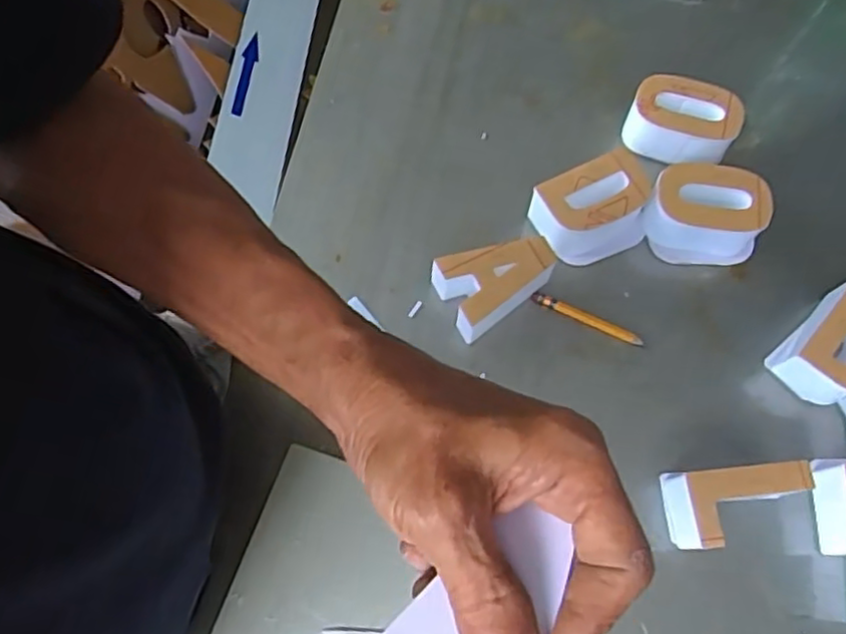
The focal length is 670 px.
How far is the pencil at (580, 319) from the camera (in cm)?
51.9
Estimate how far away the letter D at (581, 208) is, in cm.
52.9
